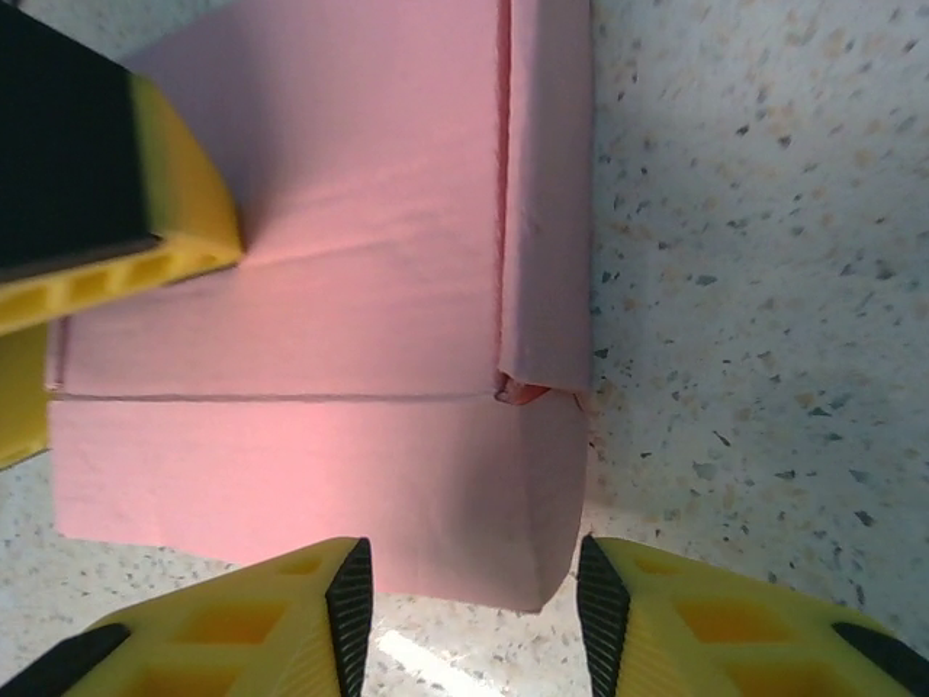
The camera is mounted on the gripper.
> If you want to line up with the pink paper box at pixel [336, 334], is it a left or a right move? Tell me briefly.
Confirmed: left.
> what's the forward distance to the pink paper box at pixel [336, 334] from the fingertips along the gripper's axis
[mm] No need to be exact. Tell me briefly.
About 38 millimeters along the axis.
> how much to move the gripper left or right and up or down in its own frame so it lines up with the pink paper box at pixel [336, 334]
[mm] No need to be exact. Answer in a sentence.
Move the gripper 28 millimeters to the left and 24 millimeters up.
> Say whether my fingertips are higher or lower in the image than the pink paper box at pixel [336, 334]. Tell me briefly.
In the image, the fingertips appear lower than the pink paper box at pixel [336, 334].
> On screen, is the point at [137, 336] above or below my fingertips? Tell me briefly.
In the camera image, the point at [137, 336] is above the fingertips.
